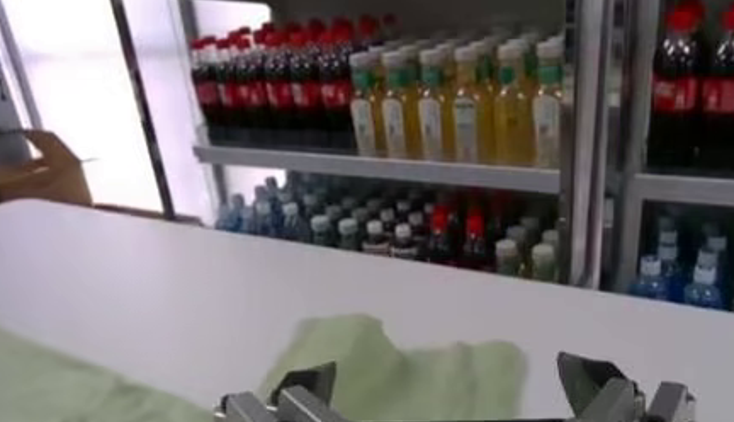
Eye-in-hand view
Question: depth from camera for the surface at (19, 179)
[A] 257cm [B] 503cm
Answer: A

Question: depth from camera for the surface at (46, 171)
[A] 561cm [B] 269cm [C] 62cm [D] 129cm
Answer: B

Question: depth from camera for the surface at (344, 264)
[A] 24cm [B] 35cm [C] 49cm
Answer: C

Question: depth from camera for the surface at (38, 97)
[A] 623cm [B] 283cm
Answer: B

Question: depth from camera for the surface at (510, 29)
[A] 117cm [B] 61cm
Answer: A

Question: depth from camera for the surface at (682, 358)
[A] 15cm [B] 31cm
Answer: B

